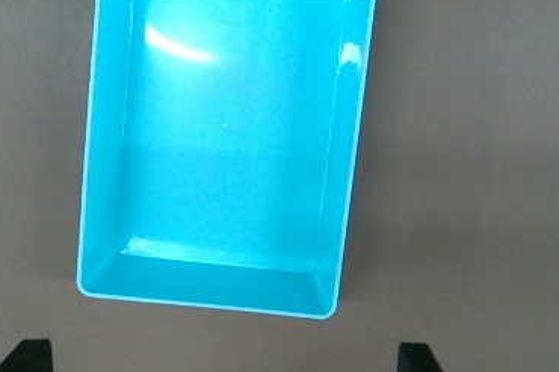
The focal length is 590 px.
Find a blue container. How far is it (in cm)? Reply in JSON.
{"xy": [231, 56], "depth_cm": 61.1}
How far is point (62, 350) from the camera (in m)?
0.65
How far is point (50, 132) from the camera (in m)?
0.62
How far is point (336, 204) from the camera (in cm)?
57.2
